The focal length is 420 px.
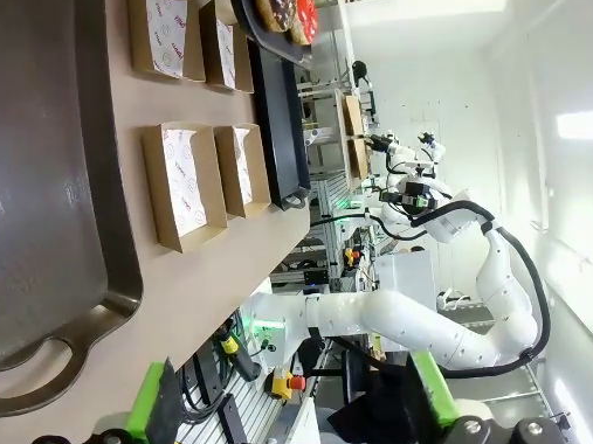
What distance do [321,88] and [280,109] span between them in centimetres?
318.6

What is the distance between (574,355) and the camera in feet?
9.274

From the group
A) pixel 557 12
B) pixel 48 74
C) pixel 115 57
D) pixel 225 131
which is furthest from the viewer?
pixel 557 12

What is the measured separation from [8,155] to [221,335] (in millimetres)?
660

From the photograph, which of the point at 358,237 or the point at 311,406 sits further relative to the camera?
the point at 358,237

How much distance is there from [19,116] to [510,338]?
102.3cm

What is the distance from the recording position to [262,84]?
804 mm

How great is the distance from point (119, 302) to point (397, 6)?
4.608 metres

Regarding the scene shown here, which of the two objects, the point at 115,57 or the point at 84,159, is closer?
the point at 84,159

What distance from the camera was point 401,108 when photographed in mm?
4346

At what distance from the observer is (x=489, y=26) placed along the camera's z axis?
150.55 inches

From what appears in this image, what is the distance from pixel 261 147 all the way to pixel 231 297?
282 mm

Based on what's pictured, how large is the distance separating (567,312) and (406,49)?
3074 mm

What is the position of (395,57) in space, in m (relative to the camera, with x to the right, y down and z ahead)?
(1.059, -1.765, 4.229)

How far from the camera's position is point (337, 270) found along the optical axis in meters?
2.626

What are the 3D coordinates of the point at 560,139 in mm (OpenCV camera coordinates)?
(2186, -691, 2992)

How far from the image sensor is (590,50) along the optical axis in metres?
2.297

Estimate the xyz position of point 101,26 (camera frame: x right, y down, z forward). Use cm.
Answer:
(-17.9, -17.9, 33.1)

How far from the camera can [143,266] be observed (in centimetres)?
42.1

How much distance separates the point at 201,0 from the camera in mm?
605

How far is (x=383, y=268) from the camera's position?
3135 mm

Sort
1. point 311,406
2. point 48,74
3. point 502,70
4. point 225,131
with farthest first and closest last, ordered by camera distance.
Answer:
point 502,70
point 311,406
point 225,131
point 48,74
